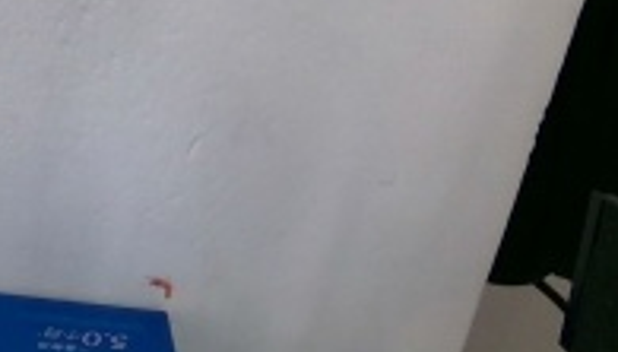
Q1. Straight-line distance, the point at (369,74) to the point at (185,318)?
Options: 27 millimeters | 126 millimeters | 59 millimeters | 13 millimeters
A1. 126 millimeters

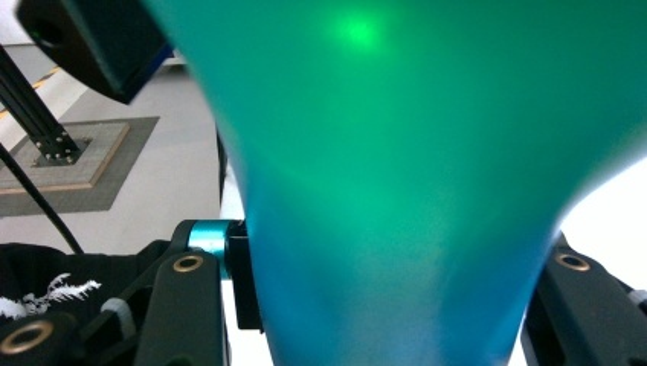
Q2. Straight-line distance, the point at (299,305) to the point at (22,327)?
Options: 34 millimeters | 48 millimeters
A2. 48 millimeters

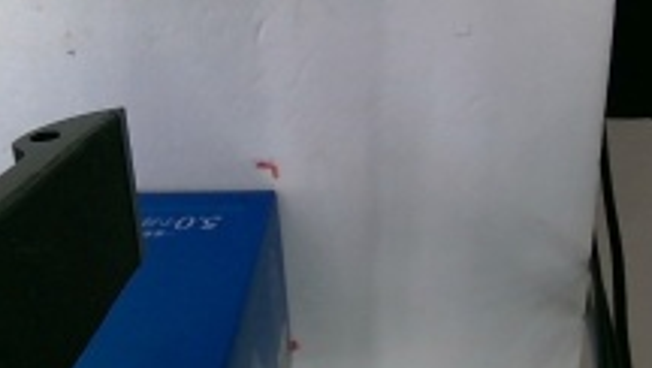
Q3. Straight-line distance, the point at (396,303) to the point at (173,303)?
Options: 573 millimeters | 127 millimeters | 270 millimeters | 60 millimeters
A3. 127 millimeters

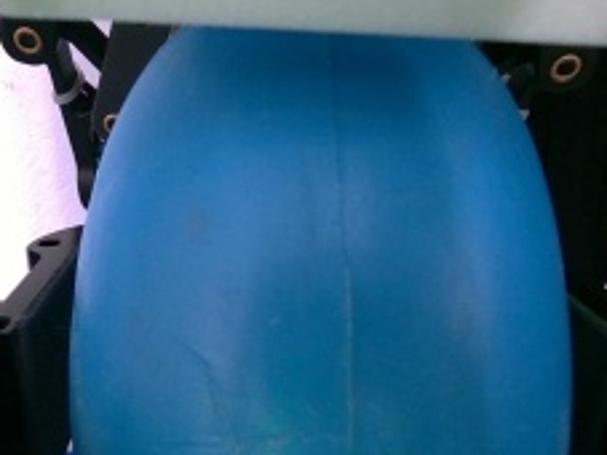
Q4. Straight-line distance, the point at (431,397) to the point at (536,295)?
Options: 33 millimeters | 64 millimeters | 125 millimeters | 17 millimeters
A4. 17 millimeters

